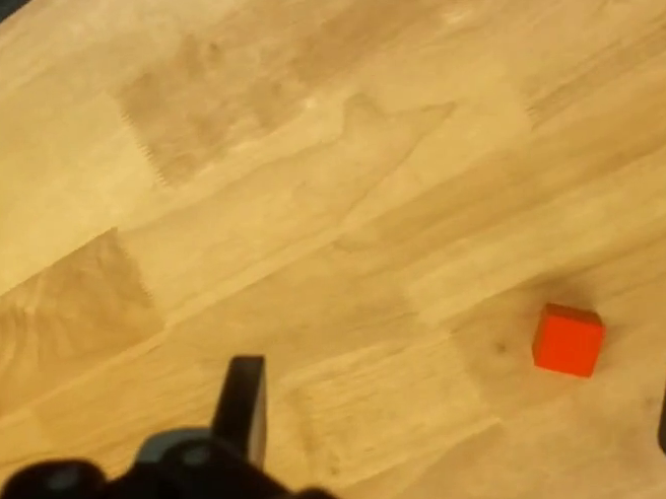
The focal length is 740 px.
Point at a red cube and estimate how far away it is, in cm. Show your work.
Position in the image: (568, 341)
Opposite edges: (560, 374), (575, 307)
Size in the image = sqrt((575 - 560)^2 + (374 - 307)^2) = 69 px
Physical size ≈ 3.9 cm
Distance from the camera = focal length * physical size / size in the image = 740 * 3.9 / 69 = 41.8 cm
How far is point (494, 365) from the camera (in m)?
0.468
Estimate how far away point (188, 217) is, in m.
0.488
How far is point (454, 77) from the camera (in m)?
0.432
